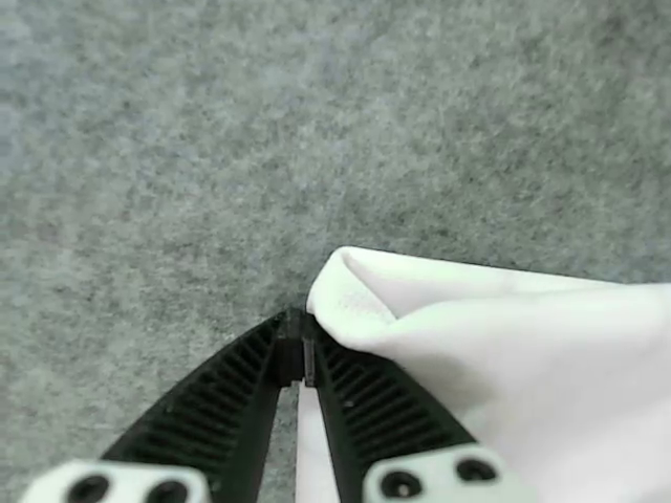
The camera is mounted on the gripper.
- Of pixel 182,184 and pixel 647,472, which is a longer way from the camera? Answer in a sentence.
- Out of pixel 182,184 and pixel 647,472, the one further from the camera is pixel 647,472.
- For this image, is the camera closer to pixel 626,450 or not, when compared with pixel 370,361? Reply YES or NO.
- NO.
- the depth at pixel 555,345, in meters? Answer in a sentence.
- The camera sees pixel 555,345 at a depth of 0.108 meters.
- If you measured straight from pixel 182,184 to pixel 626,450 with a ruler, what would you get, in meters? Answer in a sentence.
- The distance of pixel 182,184 from pixel 626,450 is about 0.131 meters.
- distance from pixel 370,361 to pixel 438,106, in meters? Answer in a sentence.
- distance from pixel 370,361 to pixel 438,106 is roughly 0.057 meters
